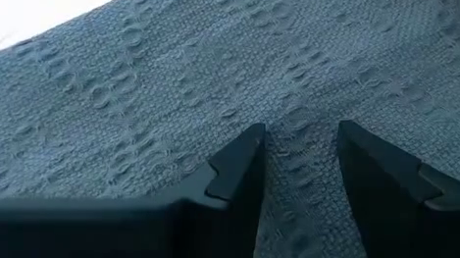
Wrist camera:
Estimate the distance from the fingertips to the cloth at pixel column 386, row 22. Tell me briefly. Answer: Approximately 5.9 centimeters.
